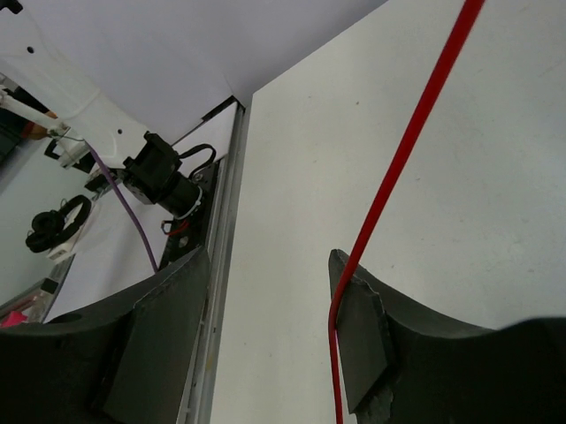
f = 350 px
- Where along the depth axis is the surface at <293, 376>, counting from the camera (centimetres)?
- It's 30 cm away.
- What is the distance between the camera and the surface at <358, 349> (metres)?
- Depth: 0.09 m.
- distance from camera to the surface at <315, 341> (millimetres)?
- About 303 mm.
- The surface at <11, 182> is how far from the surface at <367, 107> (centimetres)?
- Somewhere around 239 cm.
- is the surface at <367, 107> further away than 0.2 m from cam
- yes
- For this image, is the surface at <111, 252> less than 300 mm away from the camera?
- no
